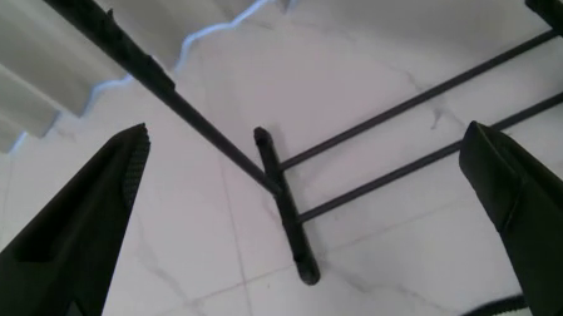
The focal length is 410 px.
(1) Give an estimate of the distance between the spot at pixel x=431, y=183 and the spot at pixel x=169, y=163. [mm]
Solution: roughly 702 mm
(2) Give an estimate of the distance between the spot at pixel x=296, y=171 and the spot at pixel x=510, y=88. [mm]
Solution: roughly 503 mm
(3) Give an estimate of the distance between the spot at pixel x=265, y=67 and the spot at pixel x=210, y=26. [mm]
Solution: roughly 290 mm
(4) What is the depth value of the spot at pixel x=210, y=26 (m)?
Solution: Close to 1.328 m.
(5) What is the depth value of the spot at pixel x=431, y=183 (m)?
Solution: Close to 0.857 m.
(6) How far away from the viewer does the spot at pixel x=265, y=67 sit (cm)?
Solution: Somewhere near 118.4 cm.
